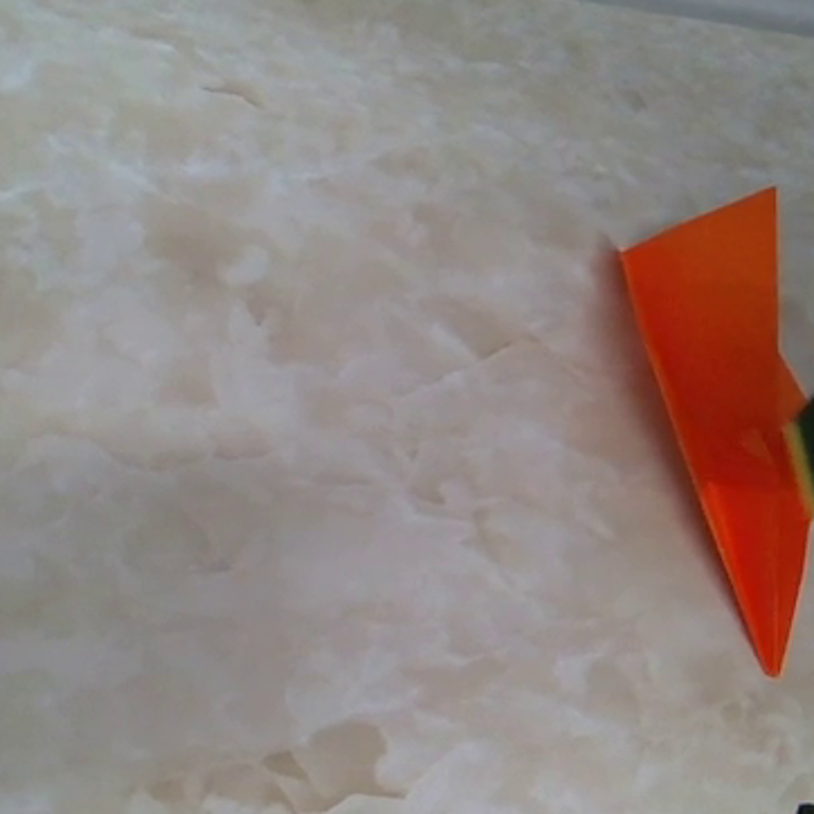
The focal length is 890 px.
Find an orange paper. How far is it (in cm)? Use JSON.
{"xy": [700, 277], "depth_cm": 37.6}
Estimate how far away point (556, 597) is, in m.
0.33
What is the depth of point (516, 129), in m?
0.45
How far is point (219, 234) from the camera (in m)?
0.37
